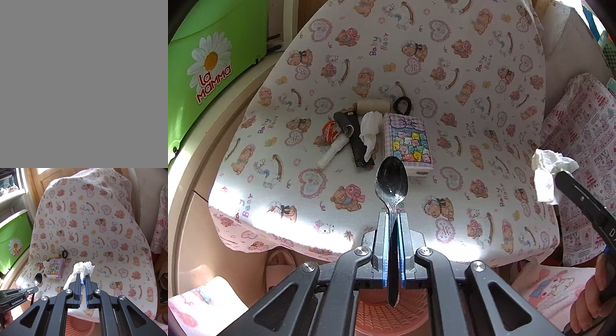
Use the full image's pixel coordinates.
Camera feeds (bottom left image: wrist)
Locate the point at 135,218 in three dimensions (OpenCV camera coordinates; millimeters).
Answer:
(307, -201, 375)

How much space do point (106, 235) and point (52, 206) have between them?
0.237 metres

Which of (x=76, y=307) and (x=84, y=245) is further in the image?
(x=84, y=245)

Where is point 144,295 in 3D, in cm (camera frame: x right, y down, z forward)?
(16.5, 11.3, 14.3)

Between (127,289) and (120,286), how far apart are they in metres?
0.022

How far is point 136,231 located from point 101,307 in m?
0.269

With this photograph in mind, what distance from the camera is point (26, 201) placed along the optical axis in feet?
1.246

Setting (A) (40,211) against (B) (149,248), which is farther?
(A) (40,211)

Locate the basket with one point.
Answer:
[80, 325]

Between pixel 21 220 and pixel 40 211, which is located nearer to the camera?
pixel 40 211

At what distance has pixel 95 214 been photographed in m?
0.246

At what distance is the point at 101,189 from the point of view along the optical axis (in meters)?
0.187

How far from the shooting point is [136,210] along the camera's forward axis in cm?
34.2

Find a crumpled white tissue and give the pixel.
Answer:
(84, 268)

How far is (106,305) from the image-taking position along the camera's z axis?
5.2 cm

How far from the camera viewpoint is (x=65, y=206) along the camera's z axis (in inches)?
9.68

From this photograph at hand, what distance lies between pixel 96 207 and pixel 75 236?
5.37 inches

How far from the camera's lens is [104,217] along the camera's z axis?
0.798 feet

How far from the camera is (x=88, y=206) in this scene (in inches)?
9.20
